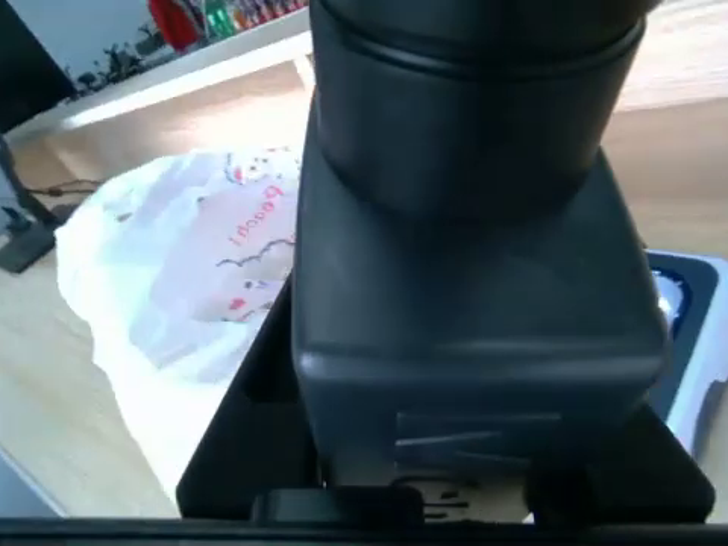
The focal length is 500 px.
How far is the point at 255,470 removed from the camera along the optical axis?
72mm

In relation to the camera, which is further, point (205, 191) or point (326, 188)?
point (205, 191)

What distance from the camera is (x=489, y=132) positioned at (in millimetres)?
55

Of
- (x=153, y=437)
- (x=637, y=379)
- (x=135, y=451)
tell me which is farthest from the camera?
(x=135, y=451)

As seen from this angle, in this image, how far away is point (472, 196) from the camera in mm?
62

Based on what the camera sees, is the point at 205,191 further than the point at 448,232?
Yes

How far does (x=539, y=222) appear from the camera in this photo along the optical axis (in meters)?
0.065

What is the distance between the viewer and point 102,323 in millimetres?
295

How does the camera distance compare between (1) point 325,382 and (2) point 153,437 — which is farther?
(2) point 153,437

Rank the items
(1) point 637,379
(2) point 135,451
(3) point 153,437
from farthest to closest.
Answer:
(2) point 135,451, (3) point 153,437, (1) point 637,379

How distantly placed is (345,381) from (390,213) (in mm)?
23

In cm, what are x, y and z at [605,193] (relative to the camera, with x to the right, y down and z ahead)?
(3.4, -1.1, 6.8)

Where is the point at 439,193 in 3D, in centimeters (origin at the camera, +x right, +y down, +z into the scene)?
(0.9, -1.0, 6.2)

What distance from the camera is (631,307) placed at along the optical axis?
5.8 centimetres

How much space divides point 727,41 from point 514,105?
0.428 metres

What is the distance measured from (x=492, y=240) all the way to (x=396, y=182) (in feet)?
0.047

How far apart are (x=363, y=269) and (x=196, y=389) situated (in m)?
0.215

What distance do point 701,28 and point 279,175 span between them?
354mm

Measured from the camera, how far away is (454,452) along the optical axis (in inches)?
2.74

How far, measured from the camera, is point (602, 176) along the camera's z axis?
0.228 feet

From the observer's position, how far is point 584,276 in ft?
0.199

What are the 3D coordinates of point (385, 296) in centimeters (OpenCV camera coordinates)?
(0.3, 0.3, 6.0)
